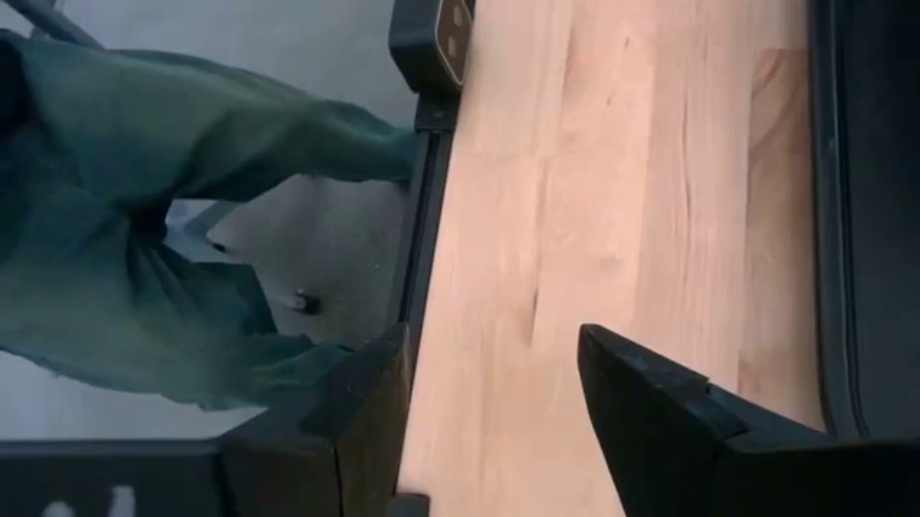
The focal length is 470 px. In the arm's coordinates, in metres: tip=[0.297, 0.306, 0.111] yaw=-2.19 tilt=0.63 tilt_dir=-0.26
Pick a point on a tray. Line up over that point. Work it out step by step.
Tray: pixel (884, 216)
Going straight down, the gripper lands at: (541, 355)
Gap right in the picture ≈ 0.151 m
Gap up in the picture ≈ 0.059 m
Picture right, in the arm's axes = (cos(yaw), sin(yaw)) = (cos(-2.19), sin(-2.19)) = (-0.580, -0.814)
Picture up, in the arm's axes = (-sin(yaw), cos(yaw)) = (0.814, -0.580)
Move = gap right * picture right + gap up * picture up = 0.151 * (-0.580, -0.814) + 0.059 * (0.814, -0.580) = (-0.040, -0.157) m
Target = tip + move = (0.297, 0.306) + (-0.040, -0.157) = (0.257, 0.149) m
Length of the move = sqrt((-0.040)^2 + (-0.157)^2) = 0.162 m
Lined up before the move (within 0.02 m)? 0.162 >= 0.02, so no
